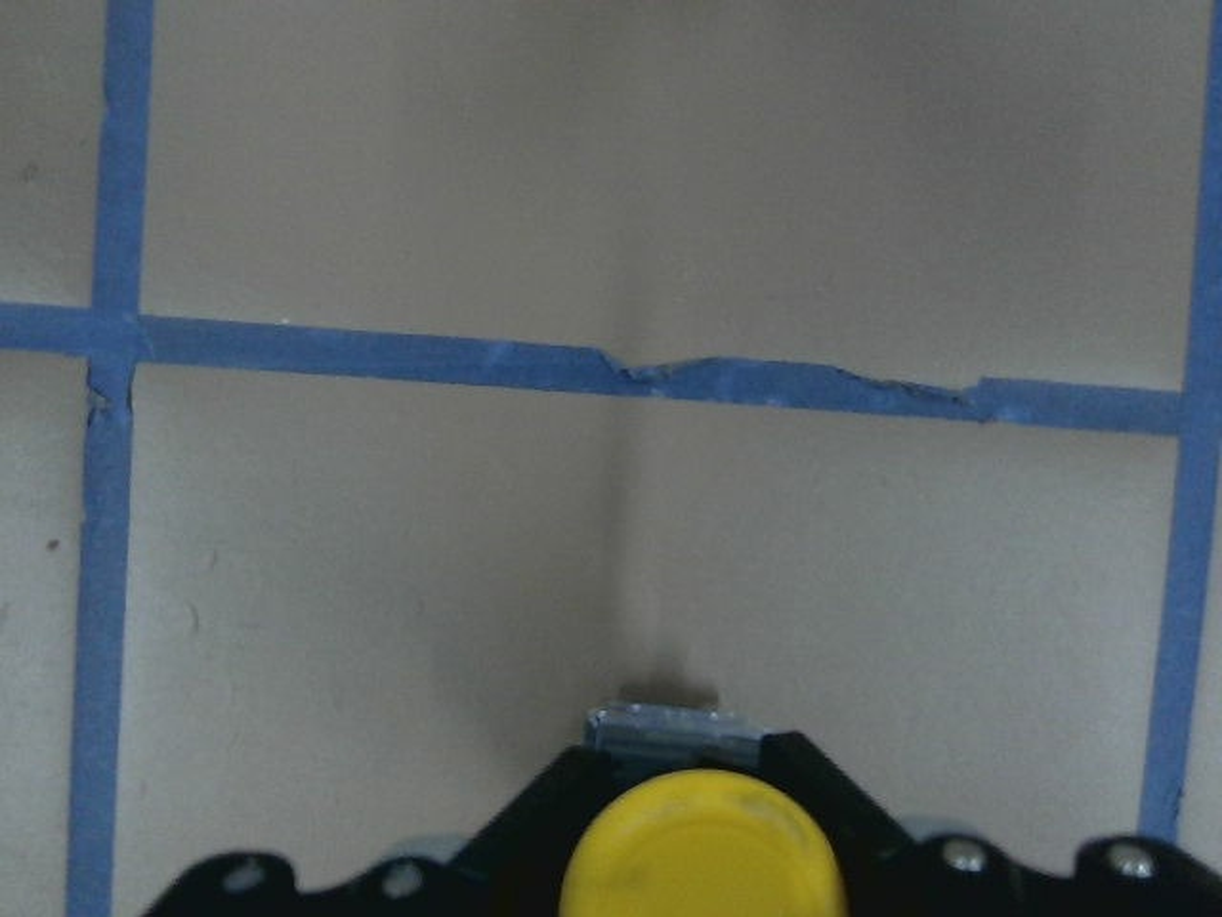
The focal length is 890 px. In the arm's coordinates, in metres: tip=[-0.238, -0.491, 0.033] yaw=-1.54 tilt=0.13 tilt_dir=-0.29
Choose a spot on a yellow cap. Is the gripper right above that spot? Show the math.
Yellow cap: pixel (705, 854)
Where the gripper would land: (680, 778)
Error right in the image ≈ -0.001 m
Error up in the image ≈ 0.004 m
Image right, in the arm's axes = (cos(yaw), sin(yaw)) = (cos(-1.54), sin(-1.54)) = (0.031, -1.000)
Image up, in the arm's axes = (-sin(yaw), cos(yaw)) = (1.000, 0.031)
Move = error right * image right + error up * image up = -0.001 * (0.031, -1.000) + 0.004 * (1.000, 0.031) = (0.004, 0.001) m
New position = tip + move = (-0.238, -0.491) + (0.004, 0.001) = (-0.234, -0.490) m
Distance to move = sqrt(0.004^2 + 0.001^2) = 0.004 m
Lined up (within 0.02 m)? 0.004 < 0.02, so yes
